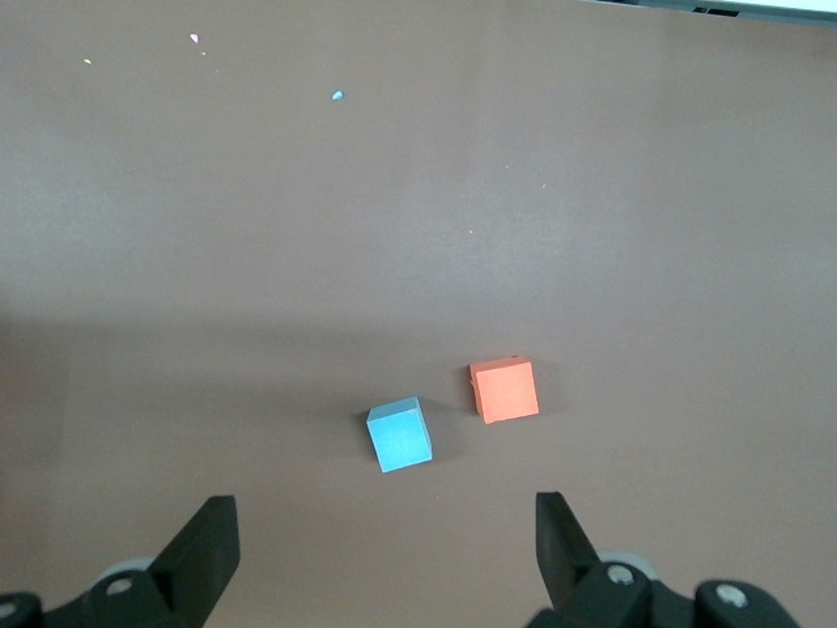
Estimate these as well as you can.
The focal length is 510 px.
Please give distance of the loose blue block at (399, 436) from the loose orange block at (504, 391). Answer: It comes to 0.126m.
Any idea how wide the loose blue block at (399, 436) is? Answer: 0.063m or so.
